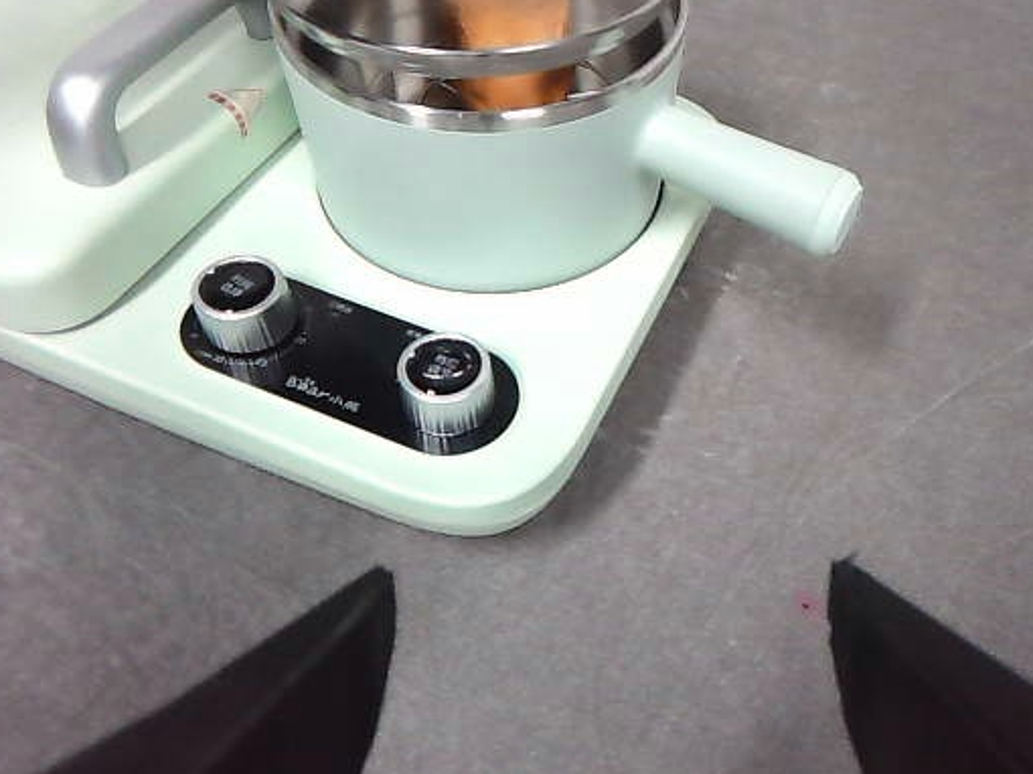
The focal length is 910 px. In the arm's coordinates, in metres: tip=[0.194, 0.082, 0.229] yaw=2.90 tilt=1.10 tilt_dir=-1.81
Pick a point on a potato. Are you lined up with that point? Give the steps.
Potato: pixel (503, 11)
Where the gripper would land if lowered vertically: below the picture
Error right in the picture: about -0.040 m
Error up in the picture: about 0.261 m
Picture right, in the arm's axes = (cos(yaw), sin(yaw)) = (cos(2.90), sin(2.90)) = (-0.971, 0.239)
Picture up, in the arm's axes = (-sin(yaw), cos(yaw)) = (-0.239, -0.971)
Move = error right * picture right + error up * picture up = -0.040 * (-0.971, 0.239) + 0.261 * (-0.239, -0.971) = (-0.024, -0.263) m
New position = tip + move = (0.194, 0.082) + (-0.024, -0.263) = (0.170, -0.181) m
Distance to move = sqrt((-0.024)^2 + (-0.263)^2) = 0.264 m
Lined up (within 0.02 m)? 0.264 >= 0.02, so no
